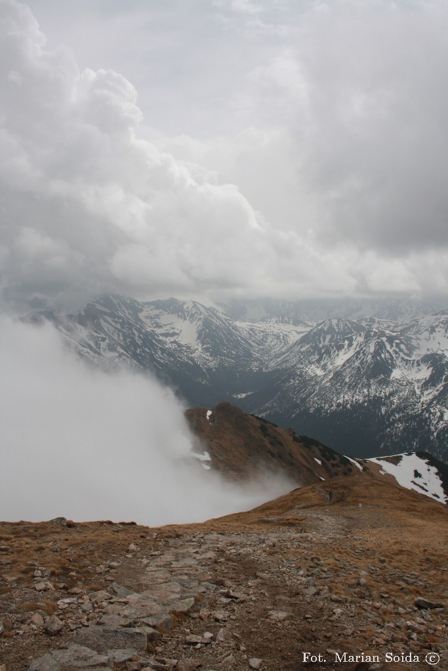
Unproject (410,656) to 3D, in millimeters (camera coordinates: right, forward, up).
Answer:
(5645, 10703, -9715)

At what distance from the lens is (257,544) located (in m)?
23.8

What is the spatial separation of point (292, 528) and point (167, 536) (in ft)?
48.3

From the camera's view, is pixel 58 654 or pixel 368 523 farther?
pixel 368 523

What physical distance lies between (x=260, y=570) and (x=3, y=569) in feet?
39.5

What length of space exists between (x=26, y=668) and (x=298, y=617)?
8.93 meters

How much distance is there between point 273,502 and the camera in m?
69.8

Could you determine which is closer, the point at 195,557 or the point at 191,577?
the point at 191,577

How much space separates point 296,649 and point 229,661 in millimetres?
2344

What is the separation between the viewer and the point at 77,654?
9883mm

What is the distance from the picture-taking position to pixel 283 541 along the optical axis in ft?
84.4

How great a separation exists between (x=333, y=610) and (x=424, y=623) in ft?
10.4

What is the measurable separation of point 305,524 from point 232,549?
57.1 ft

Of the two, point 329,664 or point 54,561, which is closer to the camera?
point 329,664

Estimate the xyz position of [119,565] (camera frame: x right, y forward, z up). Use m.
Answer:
(-5.27, 17.81, -11.55)

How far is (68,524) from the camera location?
84.9ft

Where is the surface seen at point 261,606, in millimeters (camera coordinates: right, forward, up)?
(1458, 13820, -10575)

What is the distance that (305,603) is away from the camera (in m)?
14.3

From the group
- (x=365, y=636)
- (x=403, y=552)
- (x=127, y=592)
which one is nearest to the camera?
(x=365, y=636)

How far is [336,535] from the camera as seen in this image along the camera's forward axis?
31.4 metres

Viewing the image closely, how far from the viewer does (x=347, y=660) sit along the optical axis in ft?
33.4

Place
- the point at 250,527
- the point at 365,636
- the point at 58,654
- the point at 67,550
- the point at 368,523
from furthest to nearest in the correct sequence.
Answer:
the point at 368,523
the point at 250,527
the point at 67,550
the point at 365,636
the point at 58,654

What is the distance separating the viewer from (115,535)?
23312mm
